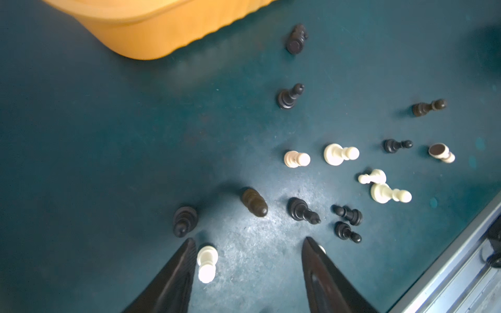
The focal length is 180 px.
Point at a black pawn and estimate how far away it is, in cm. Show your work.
Location: (300, 212)
Edges: (289, 200), (314, 224)
Span in pixels = √((314 - 289)² + (224 - 200)²) = 35 px
Real span ≈ 3.2 cm
Distance = focal length · real span / span in pixels = 180 · 3.2 / 35 = 16.5 cm
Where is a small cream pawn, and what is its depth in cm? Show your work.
Location: (336, 153)
Edges: (324, 152), (356, 158)
Span in pixels = √((356 - 324)² + (158 - 152)²) = 33 px
Real span ≈ 2.9 cm
Distance = focal length · real span / span in pixels = 180 · 2.9 / 33 = 15.8 cm
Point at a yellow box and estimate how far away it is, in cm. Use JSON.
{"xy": [145, 28], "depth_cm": 10.9}
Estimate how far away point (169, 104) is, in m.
0.154
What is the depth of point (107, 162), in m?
0.141
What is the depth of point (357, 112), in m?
0.194
